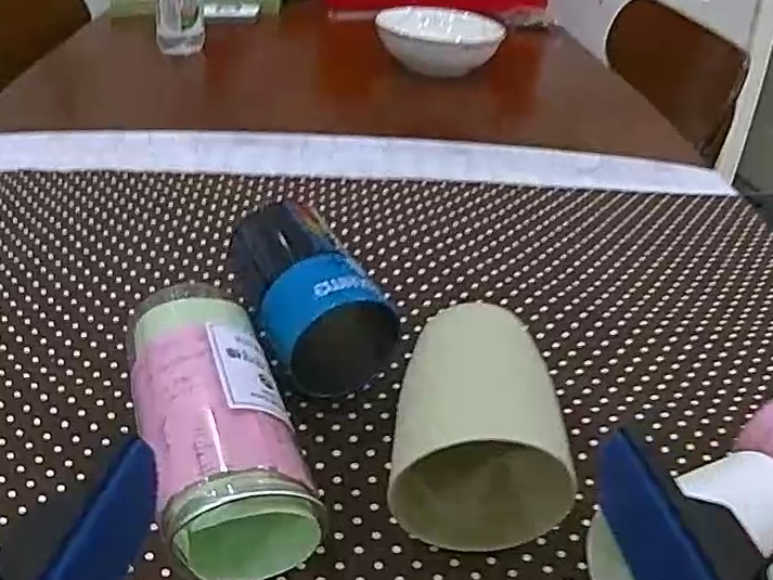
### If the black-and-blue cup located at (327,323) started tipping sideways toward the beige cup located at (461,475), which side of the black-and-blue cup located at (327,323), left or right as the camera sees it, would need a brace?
right

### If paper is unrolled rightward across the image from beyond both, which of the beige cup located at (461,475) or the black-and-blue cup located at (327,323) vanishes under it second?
the beige cup

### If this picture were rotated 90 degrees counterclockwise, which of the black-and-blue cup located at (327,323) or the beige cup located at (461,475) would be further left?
the black-and-blue cup

